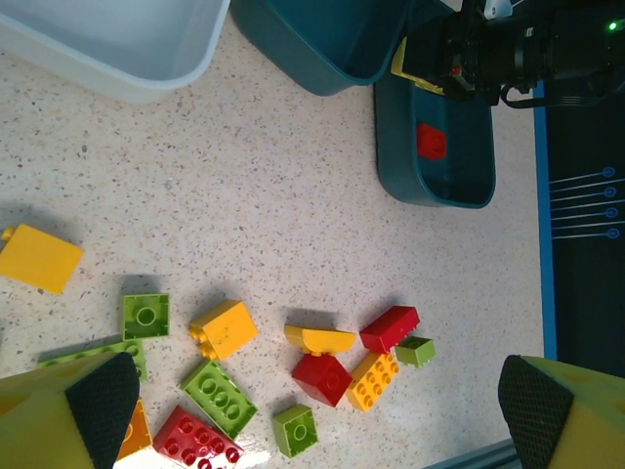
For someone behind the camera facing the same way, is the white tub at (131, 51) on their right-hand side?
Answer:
No.
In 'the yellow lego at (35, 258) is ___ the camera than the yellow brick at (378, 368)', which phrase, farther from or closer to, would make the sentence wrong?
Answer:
Farther from.
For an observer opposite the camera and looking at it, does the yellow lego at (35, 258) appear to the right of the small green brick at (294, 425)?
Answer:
Yes.
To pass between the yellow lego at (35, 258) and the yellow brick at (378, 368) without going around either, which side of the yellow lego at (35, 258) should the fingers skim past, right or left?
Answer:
Right.
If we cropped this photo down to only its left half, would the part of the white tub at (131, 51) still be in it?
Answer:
Yes.
